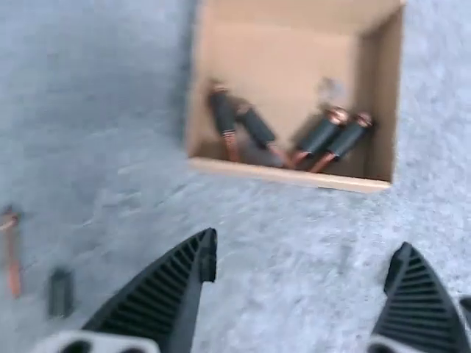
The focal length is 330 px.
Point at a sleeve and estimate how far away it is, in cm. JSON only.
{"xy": [61, 290], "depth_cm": 29.0}
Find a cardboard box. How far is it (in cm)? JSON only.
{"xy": [294, 177], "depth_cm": 25.3}
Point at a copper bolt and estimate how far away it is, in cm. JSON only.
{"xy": [11, 251], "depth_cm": 29.3}
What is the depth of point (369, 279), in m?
0.29
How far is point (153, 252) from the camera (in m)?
0.29
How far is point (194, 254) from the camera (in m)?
0.10
